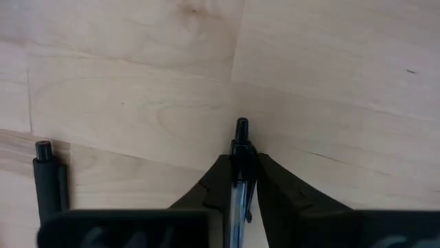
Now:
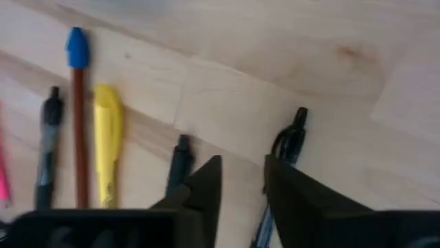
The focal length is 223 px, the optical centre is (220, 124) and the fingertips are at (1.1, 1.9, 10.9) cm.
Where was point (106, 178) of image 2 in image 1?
out of view
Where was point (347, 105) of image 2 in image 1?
[207, 72]
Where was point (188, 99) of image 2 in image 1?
[39, 98]
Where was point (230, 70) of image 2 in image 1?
[75, 54]
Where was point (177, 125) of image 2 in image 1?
[35, 131]
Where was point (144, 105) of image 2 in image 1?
out of view
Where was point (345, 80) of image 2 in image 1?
[197, 44]
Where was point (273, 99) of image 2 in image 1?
[133, 79]
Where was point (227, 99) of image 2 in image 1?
[83, 89]
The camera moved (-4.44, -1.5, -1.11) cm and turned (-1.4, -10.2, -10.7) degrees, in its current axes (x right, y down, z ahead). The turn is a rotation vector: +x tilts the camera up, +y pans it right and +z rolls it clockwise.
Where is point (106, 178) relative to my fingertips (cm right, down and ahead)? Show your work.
In image 1: out of view, so can't triangulate
Depth by eye ≈ 15.7 cm
Right of the camera = (x - centre x) × depth / focal length = (106 - 220) × 15.7 / 223 = -8.0 cm
Down from the camera = (y - centre y) × depth / focal length = (178 - 124) × 15.7 / 223 = 3.8 cm
Offset = (right, down, depth) - fingertips = (-8.0, 3.8, 15.7) - (1.1, 1.9, 10.9) = (-9.1, 1.9, 4.8) cm
Between the fingers? no
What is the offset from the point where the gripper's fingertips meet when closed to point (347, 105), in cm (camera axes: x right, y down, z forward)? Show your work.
In image 1: (207, 72)
Lens distortion: small
With the camera's turn undone = (207, 72) rotated by (1.4, 10.2, 10.7) degrees = (257, 68)
Disparity in x = 257 - 347 = -90 px
Pixels from centre = 257 - 220 = 37 px
Depth = (focal length × move right - pixels from centre × move ahead) / disparity = (223 × (-4.44) - 37 × (-1.11)) / (-90) = (-990.12 - (-41.07)) / (-90) = -949.05 / (-90) = 10.5 cm
Right of the camera = (x - centre x) × depth / focal length = (347 - 220) × 10.5 / 223 = 6.0 cm
Down from the camera = (y - centre y) × depth / focal length = (105 - 124) × 10.5 / 223 = -0.9 cm
Offset = (right, down, depth) - fingertips = (6.0, -0.9, 10.5) - (1.1, 1.9, 10.9) = (4.9, -2.8, -0.4) cm
Between the fingers? no
